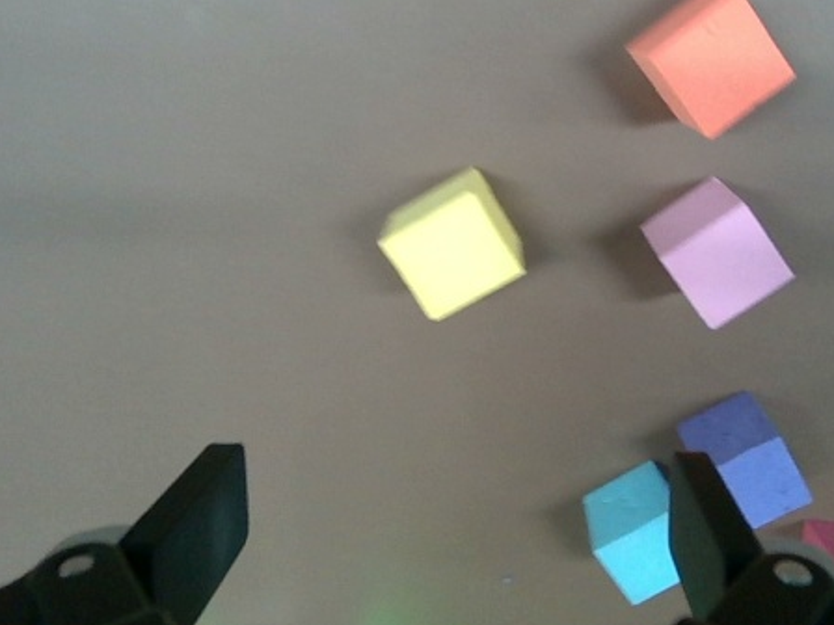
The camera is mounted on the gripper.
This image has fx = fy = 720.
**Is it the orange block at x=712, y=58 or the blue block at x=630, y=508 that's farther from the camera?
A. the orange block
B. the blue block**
B

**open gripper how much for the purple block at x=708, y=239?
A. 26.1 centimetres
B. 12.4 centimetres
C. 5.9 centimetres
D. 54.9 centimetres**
C

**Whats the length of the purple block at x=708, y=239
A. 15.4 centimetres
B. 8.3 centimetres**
B

